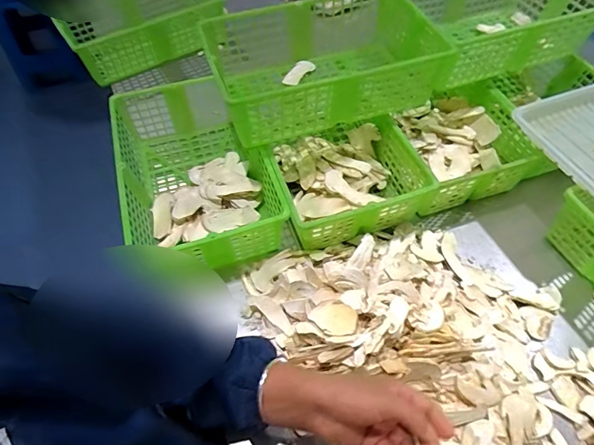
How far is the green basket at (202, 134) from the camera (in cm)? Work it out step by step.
Opposite edges: (210, 75), (210, 266)
True size: about 30.7 cm
Size in the image = 266 - 75 = 191 px
Focal length: about 390 px
Distance = focal length * true size / size in the image = 390 * 30.7 / 191 = 62.7 cm
